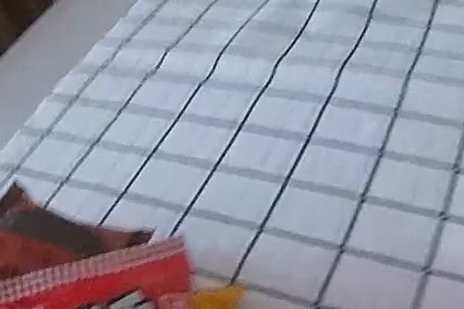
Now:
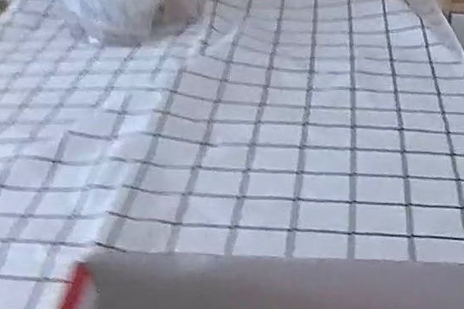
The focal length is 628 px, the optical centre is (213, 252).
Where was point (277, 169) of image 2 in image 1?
out of view
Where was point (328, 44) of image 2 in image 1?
out of view
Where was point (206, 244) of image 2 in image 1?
out of view
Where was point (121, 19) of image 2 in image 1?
out of view
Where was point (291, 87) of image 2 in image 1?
out of view
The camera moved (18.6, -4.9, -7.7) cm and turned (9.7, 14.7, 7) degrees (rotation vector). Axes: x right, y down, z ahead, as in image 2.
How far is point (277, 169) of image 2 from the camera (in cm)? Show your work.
In image 1: out of view, so can't triangulate
Estimated depth ≈ 55.2 cm
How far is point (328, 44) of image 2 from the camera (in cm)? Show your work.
In image 1: out of view, so can't triangulate
Estimated depth ≈ 72.3 cm
